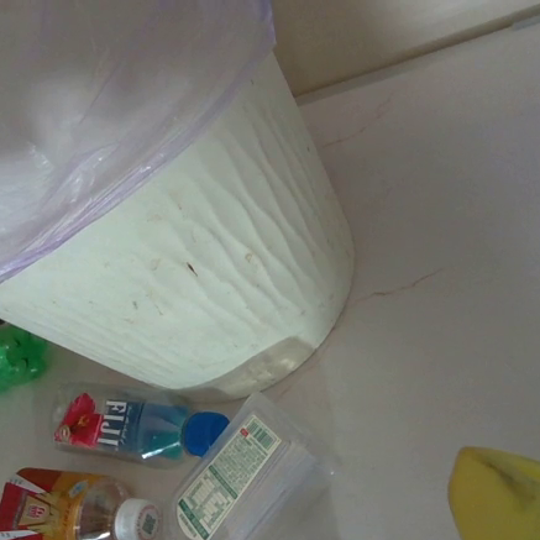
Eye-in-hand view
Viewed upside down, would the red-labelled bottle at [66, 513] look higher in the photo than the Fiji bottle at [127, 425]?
yes

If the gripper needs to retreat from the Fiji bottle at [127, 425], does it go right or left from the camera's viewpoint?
right

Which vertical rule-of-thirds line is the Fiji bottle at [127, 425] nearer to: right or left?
left

